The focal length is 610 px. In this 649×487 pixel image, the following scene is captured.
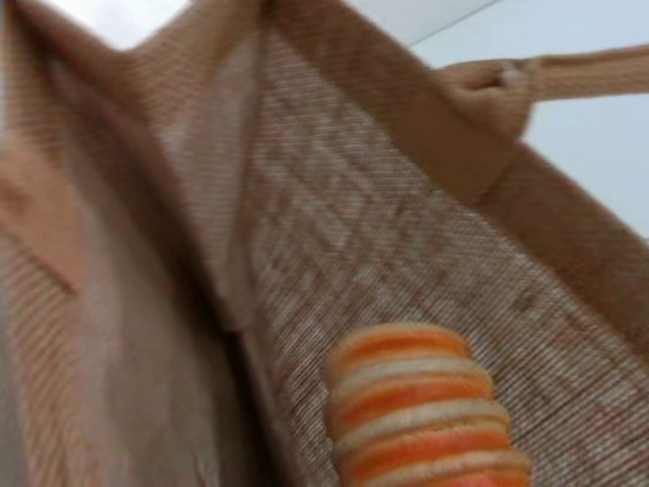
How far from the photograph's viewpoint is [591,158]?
1.449 feet

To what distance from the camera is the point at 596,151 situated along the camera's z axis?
44.3cm

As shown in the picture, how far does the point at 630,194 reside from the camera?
1.402 feet

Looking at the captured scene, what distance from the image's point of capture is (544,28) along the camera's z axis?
1.723ft

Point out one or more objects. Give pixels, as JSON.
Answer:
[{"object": "bread", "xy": [421, 407]}, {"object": "handbag", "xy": [335, 224]}]
